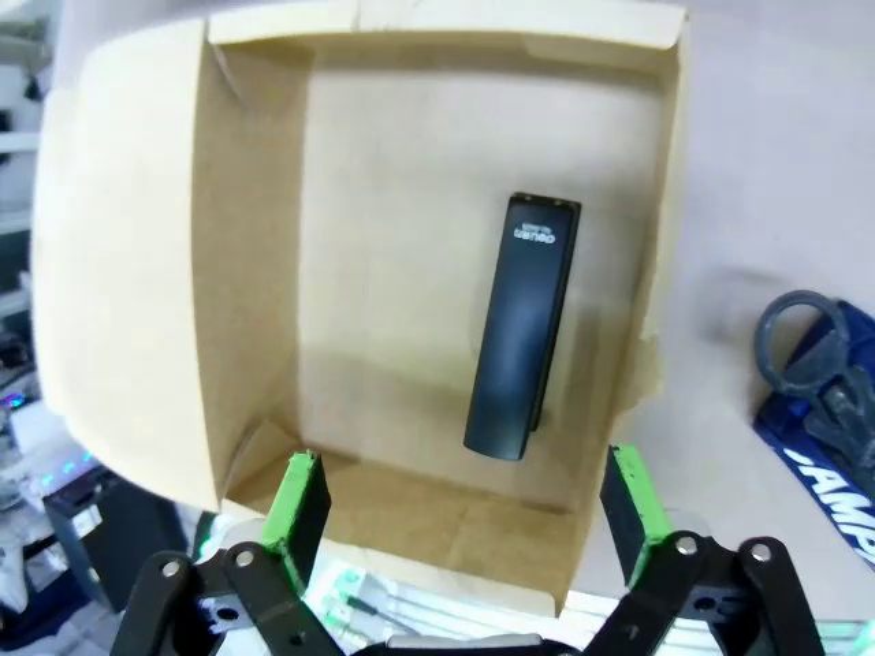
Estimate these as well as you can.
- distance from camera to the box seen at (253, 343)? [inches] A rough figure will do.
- 10 in.
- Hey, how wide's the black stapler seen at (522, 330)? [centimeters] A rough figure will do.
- 3 cm.
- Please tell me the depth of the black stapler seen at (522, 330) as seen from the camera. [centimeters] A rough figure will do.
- 21 cm.
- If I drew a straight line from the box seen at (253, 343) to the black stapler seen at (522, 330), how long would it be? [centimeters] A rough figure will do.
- 14 cm.
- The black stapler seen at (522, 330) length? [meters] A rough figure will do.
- 0.12 m.
